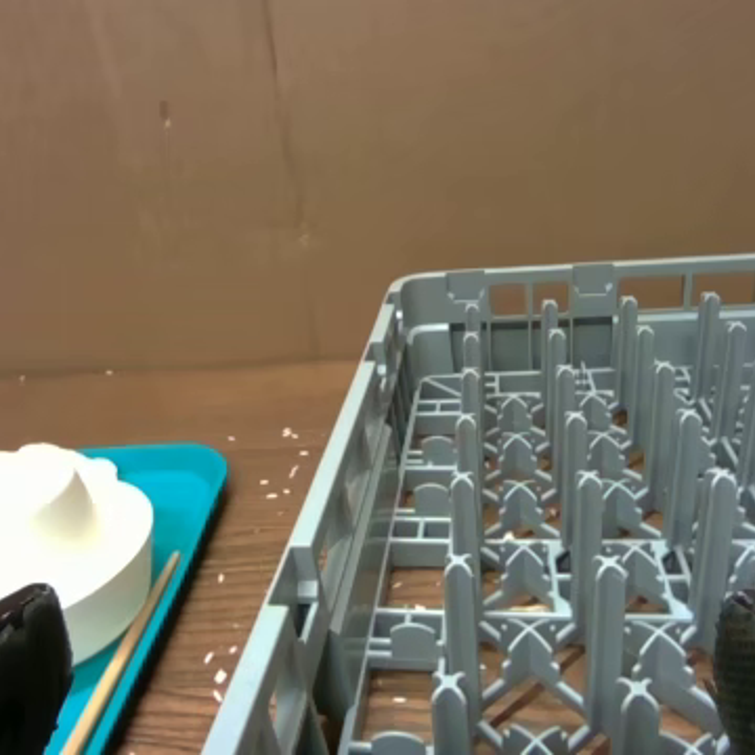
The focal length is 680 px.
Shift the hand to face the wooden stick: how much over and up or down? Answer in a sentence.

To line the gripper up with the wooden stick, it should move 0.132 meters left and 0.194 meters down.

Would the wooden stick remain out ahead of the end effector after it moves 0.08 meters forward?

yes

